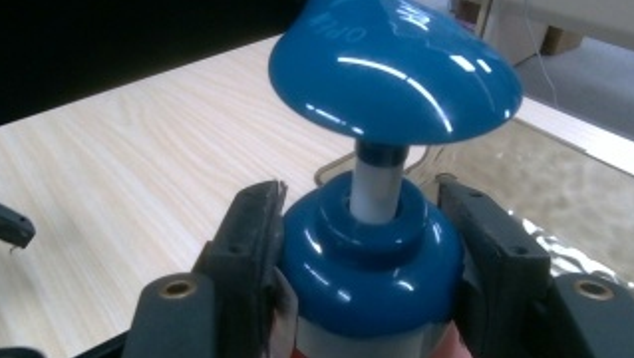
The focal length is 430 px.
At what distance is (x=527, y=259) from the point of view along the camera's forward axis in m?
0.065

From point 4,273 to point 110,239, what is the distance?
0.227ft

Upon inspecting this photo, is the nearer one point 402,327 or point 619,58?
point 402,327

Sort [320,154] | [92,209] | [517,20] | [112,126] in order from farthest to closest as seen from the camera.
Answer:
[517,20]
[112,126]
[320,154]
[92,209]

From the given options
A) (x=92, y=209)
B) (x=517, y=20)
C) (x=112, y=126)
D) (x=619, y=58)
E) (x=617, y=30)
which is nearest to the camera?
(x=92, y=209)

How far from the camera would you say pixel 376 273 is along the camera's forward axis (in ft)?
0.220

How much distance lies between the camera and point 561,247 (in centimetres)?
31.3

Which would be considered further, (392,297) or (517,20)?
(517,20)

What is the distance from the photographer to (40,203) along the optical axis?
1.127 ft

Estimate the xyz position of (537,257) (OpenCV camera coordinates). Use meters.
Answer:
(0.033, 0.012, 0.065)

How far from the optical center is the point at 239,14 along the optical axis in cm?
120.3

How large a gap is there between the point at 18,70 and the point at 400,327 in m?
0.939

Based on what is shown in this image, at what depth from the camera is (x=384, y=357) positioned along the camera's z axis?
69mm

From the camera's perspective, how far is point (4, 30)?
74.2 cm

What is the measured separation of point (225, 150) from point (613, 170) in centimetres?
30.0

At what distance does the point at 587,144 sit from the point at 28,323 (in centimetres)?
48.9

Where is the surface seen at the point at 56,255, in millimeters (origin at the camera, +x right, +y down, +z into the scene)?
(-186, 55, 305)

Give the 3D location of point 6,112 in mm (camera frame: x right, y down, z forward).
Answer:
(-577, -124, 797)

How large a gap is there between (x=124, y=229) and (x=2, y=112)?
65.8cm

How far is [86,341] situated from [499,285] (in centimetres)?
26.5

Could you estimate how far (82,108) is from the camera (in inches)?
17.76

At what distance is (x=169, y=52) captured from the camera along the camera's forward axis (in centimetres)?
106.2

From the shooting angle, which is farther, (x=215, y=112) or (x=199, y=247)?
(x=215, y=112)
